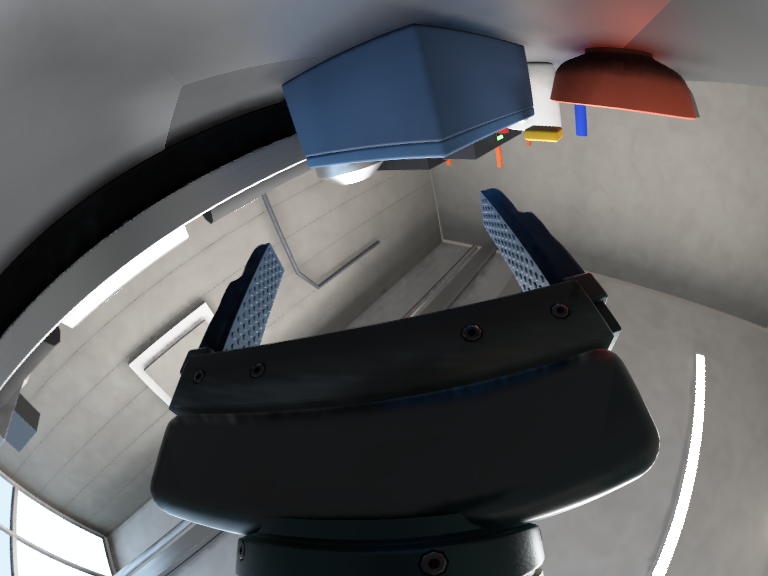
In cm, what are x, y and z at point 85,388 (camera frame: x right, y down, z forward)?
(-332.6, 112.0, 199.7)

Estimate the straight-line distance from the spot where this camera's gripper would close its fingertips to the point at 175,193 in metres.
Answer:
0.14

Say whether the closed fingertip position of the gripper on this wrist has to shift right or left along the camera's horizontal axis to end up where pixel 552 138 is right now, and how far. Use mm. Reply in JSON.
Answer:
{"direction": "right", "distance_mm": 113}

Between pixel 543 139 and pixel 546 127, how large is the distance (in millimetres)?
14

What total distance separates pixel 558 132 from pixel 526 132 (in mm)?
22

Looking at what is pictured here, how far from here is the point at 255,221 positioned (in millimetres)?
3278

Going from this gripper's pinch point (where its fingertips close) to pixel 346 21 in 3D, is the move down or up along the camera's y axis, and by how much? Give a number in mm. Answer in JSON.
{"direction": "up", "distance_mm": 50}

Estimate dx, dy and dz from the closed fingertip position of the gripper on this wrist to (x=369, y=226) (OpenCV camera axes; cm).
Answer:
(-22.5, -94.6, 451.7)

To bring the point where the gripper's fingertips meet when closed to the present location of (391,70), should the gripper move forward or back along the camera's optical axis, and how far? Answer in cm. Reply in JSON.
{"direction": "back", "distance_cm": 5.3}

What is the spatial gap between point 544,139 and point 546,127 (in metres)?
0.01

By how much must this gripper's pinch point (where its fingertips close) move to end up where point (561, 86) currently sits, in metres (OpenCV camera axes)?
(0.136, -0.121, 0.009)

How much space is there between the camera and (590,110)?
9.551 ft

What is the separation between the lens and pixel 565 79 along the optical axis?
0.15m

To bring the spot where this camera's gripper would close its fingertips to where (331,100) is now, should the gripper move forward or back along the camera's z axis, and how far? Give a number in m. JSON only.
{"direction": "back", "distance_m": 0.023}

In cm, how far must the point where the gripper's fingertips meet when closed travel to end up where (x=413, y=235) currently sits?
550.6

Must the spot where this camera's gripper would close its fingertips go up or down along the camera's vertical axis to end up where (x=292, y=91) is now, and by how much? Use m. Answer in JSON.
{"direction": "up", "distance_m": 0.082}

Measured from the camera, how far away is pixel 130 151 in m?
0.11

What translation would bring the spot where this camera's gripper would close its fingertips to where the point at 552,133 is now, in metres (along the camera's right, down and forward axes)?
(0.113, -0.070, 0.003)

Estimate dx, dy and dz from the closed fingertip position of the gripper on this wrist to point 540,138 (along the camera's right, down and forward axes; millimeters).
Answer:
(107, -69, 11)

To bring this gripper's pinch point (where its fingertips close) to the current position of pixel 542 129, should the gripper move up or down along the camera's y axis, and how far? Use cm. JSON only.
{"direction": "up", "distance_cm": 7.5}
